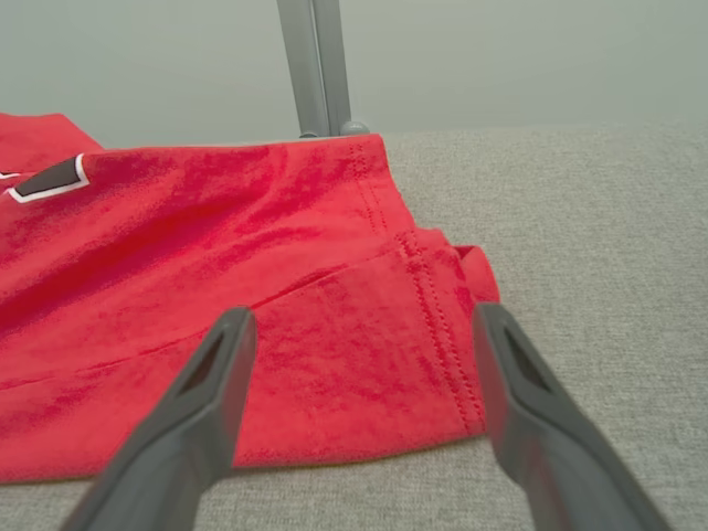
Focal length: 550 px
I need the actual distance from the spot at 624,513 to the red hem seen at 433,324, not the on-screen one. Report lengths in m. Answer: Roughly 0.120 m.
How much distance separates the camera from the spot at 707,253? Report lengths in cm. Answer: Roughly 24.3 cm.
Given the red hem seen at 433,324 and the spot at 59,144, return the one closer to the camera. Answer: The red hem seen at 433,324.
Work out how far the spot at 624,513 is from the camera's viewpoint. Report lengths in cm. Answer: Roughly 6.4 cm.
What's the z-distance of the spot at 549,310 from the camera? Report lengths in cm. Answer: Roughly 22.1 cm.
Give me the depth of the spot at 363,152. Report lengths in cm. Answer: Roughly 26.6 cm.
